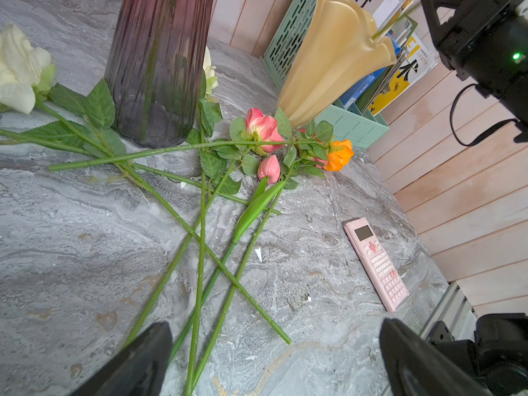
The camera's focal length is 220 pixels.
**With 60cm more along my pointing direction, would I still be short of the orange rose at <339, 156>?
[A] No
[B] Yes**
A

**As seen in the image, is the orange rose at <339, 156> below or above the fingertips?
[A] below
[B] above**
B

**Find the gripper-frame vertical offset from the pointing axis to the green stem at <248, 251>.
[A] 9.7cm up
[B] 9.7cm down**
B

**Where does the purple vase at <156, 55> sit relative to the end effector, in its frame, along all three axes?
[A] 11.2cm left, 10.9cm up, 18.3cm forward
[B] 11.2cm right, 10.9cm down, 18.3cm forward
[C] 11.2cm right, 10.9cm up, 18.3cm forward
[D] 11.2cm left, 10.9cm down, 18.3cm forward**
A

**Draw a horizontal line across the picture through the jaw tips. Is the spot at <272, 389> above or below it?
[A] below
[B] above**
A

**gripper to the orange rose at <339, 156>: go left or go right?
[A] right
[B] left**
A

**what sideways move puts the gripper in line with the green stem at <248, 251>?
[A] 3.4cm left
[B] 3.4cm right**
A

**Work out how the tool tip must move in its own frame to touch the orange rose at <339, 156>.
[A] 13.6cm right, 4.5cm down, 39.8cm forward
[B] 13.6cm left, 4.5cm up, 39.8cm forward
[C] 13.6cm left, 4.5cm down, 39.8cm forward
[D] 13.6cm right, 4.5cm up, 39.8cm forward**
A

